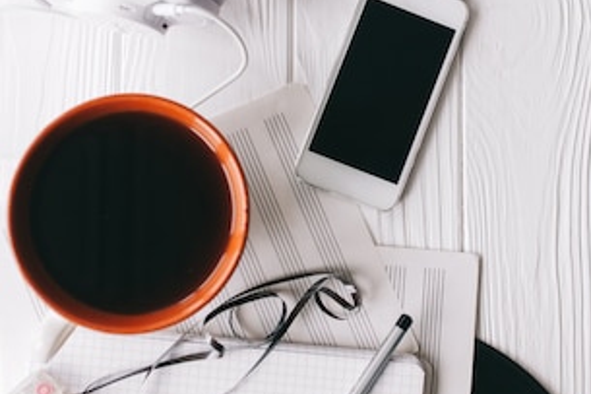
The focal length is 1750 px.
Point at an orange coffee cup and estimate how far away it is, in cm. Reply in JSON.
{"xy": [128, 214], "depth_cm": 86.5}
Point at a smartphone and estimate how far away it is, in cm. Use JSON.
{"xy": [382, 90], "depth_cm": 94.8}
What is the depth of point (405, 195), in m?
0.949
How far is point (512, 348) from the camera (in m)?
0.945
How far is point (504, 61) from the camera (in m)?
0.966
